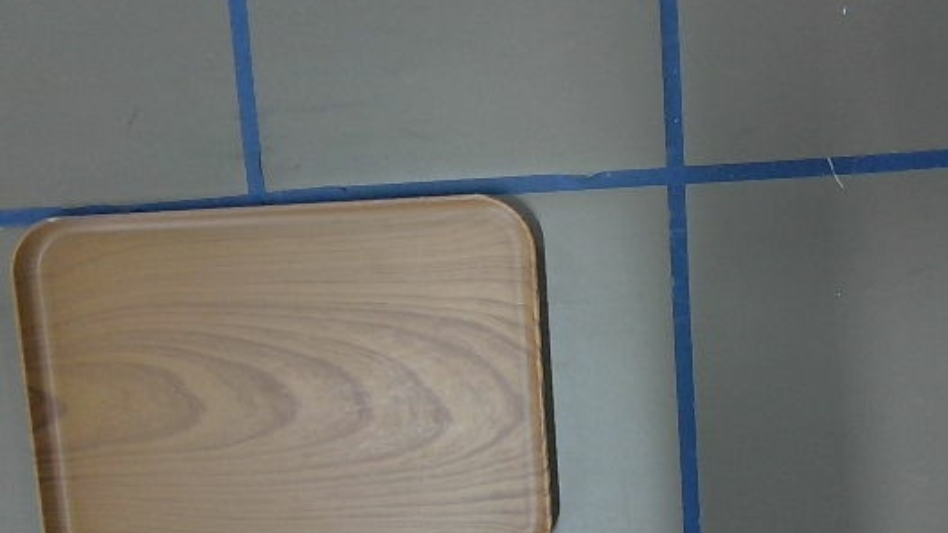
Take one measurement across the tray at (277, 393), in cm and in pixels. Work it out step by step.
True size ~ 31.3 cm
Edge pixels: (31, 408), (544, 382)
Size in the image = sqrt((544 - 31)**2 + (408 - 382)**2) = 514 px
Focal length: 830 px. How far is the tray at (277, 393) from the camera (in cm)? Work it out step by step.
Distance from the camera = focal length * true size / size in the image = 830 * 31.3 / 514 = 50.5 cm
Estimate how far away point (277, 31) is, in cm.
47.9
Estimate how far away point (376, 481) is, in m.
0.502
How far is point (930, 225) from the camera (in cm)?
47.0
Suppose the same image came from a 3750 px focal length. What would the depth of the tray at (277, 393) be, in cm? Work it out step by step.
Distance from the camera = focal length * true size / size in the image = 3750 * 31.3 / 514 = 228.4 cm
